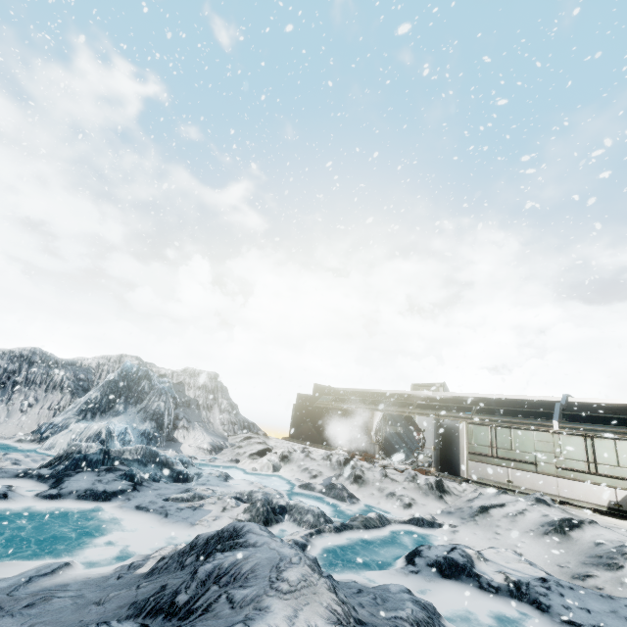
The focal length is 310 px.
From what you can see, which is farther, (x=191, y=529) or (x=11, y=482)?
(x=11, y=482)

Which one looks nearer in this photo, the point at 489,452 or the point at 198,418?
the point at 489,452

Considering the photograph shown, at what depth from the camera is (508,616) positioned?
20.9ft

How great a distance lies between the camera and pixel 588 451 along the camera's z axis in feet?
41.8

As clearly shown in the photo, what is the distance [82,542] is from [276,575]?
6.45m

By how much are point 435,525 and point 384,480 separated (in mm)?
3728

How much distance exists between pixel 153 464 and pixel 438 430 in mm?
14111

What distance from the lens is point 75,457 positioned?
11094 millimetres

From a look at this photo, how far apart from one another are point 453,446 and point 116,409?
66.7 ft

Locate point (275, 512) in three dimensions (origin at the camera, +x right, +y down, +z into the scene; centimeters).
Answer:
(-119, 629, 989)

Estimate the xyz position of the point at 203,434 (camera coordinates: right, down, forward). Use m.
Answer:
(-7.60, 8.34, 21.61)

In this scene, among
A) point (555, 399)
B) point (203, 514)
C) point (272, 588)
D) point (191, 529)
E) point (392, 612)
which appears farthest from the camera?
point (555, 399)

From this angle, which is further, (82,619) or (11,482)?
(11,482)

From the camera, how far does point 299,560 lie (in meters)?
3.88

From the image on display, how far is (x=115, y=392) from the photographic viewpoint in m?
21.2

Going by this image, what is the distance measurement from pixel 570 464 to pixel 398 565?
999cm

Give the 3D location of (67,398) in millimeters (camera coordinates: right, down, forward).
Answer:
(-16419, 5647, 20891)

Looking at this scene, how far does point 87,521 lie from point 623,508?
17832mm

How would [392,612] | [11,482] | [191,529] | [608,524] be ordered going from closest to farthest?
[392,612] < [191,529] < [11,482] < [608,524]

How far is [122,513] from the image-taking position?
28.4 ft

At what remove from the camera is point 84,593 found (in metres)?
4.83

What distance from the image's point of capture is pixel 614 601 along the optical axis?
6.81m

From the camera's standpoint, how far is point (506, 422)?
15430 mm
